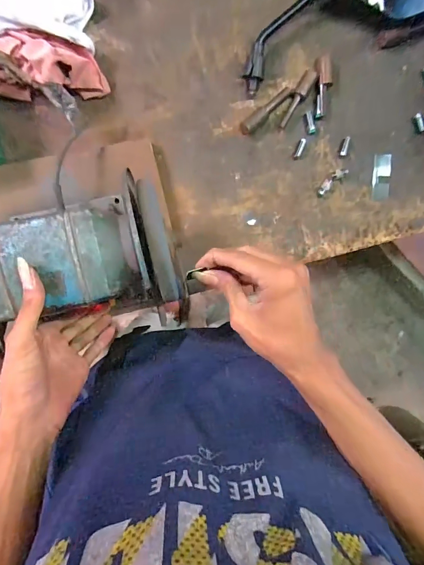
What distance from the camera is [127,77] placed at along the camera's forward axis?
0.46 m

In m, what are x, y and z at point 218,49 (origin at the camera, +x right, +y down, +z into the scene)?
(0.009, -0.308, 0.469)

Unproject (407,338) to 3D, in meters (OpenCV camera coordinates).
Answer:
(0.735, 0.209, 1.333)

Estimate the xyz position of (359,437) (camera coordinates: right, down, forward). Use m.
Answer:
(0.125, 0.131, 0.300)

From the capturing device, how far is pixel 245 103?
1.561 feet

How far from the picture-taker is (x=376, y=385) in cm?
136.0

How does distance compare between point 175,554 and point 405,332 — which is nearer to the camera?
point 175,554

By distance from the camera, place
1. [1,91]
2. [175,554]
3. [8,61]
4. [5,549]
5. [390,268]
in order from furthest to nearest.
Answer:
[390,268] → [1,91] → [8,61] → [5,549] → [175,554]

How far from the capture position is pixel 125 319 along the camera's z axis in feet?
1.45

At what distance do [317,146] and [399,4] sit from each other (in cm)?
23.6

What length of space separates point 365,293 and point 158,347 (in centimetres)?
105.7

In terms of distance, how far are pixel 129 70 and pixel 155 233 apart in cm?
21.2

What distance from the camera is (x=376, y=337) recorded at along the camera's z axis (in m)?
1.32

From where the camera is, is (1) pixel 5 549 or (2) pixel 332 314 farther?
(2) pixel 332 314

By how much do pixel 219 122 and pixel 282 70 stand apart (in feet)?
0.38

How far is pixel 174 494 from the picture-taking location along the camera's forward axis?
0.22 m

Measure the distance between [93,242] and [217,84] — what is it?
299 mm

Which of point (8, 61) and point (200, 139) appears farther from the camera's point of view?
point (200, 139)

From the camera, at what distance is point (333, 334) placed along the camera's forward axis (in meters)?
1.27

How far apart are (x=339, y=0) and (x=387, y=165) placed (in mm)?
223

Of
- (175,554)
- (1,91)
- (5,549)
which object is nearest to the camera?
(175,554)

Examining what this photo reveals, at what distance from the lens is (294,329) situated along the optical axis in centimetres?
28.7

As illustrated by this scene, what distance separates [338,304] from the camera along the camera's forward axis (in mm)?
1265
